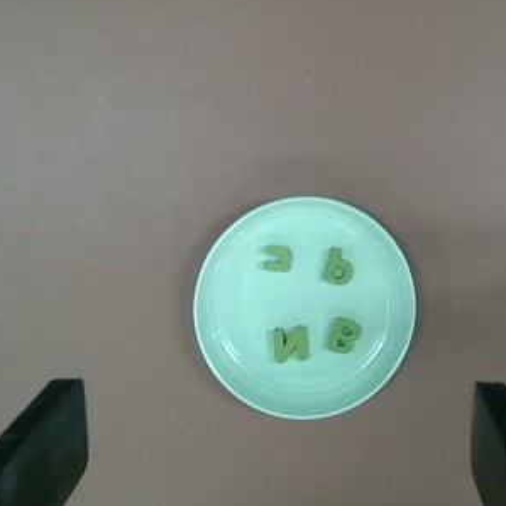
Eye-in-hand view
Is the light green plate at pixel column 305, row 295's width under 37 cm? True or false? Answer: true
